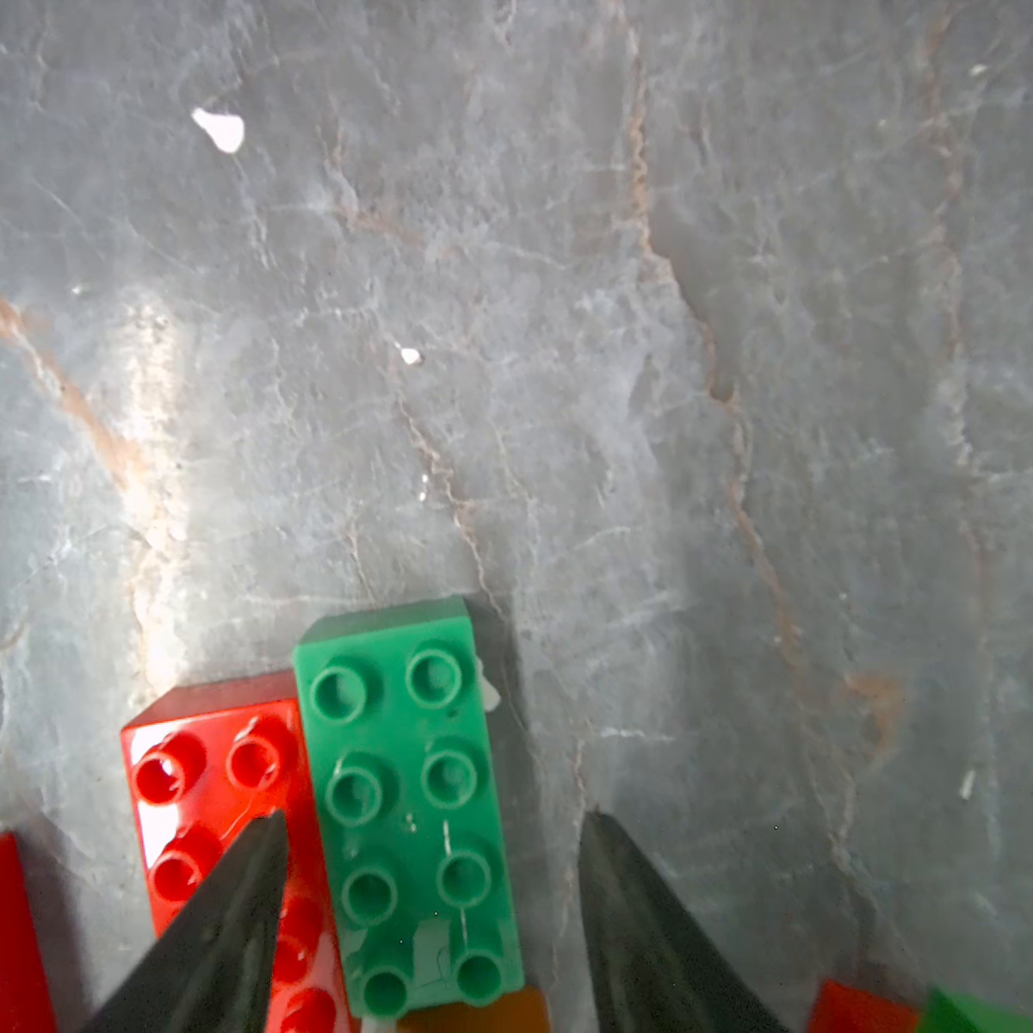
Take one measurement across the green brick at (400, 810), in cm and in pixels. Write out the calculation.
True span ≈ 3.1 cm
Edge pixels: (319, 823), (497, 796)
Apparent span = √((497 − 319)² + (823 − 796)²) = 180 px
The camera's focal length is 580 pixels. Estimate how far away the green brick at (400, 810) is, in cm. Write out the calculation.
Depth = focal length × true span / apparent span = 580 × 3.1 / 180 = 10.0 cm
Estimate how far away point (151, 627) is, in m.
0.12
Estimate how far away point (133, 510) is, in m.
0.12
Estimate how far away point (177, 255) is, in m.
0.12
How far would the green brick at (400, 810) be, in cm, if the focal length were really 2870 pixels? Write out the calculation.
Depth = focal length × true span / apparent span = 2870 × 3.1 / 180 = 49.4 cm
